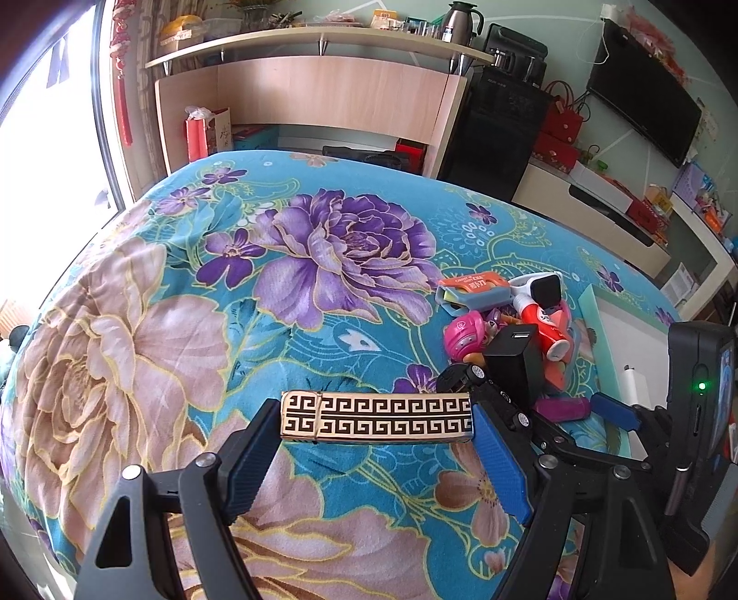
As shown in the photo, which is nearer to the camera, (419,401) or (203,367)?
(419,401)

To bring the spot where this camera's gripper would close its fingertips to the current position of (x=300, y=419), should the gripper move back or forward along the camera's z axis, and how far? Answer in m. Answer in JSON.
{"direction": "back", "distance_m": 0.026}

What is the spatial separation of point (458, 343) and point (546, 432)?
0.087 m

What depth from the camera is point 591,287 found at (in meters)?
0.258

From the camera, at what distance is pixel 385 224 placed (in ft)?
0.970

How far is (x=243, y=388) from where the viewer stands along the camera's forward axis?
0.536ft

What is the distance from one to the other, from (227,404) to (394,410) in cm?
11.1

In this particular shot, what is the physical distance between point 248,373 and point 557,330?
222mm

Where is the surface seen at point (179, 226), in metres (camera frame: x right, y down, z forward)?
(-0.212, -0.108, 0.241)

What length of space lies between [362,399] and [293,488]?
7.6 cm

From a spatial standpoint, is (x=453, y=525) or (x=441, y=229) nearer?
(x=453, y=525)

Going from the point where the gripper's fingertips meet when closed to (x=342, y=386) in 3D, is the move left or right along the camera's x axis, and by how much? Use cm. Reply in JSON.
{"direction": "left", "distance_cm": 2.1}

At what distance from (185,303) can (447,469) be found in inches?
8.99

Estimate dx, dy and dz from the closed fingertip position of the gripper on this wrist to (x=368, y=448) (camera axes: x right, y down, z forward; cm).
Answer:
(-0.3, 3.7, 2.5)

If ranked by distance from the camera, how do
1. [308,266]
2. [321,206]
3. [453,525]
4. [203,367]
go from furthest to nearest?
1. [321,206]
2. [308,266]
3. [203,367]
4. [453,525]

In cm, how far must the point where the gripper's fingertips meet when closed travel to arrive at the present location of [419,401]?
2.6

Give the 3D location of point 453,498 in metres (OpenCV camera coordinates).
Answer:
(0.048, 0.104, 0.143)

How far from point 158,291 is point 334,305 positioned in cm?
15.7

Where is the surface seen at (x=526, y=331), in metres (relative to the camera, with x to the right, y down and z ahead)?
(0.104, 0.004, 0.173)

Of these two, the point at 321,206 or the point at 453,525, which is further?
the point at 321,206

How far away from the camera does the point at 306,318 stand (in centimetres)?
20.5

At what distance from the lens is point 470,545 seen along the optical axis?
0.409ft

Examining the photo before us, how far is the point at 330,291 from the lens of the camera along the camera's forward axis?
0.226 m

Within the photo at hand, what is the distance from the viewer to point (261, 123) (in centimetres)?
115.2

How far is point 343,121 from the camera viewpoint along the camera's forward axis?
112.5 centimetres

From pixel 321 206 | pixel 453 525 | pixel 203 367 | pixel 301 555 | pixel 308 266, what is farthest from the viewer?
pixel 321 206

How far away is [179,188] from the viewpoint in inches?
11.40
